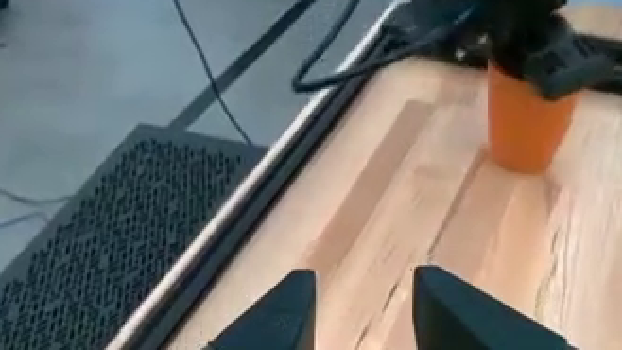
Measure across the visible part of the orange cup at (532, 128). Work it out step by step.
Physical span: about 6.6 cm
Opposite edges: (488, 111), (560, 140)
Span in pixels = sqrt((560 - 488)^2 + (140 - 111)^2) = 78 px
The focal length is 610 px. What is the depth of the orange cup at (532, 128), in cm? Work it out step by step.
Depth = focal length * physical span / span in pixels = 610 * 6.6 / 78 = 51.6 cm
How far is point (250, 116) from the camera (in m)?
2.024
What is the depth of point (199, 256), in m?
0.490
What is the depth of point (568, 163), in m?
0.547
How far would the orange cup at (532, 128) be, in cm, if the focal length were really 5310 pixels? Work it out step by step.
Depth = focal length * physical span / span in pixels = 5310 * 6.6 / 78 = 449.3 cm
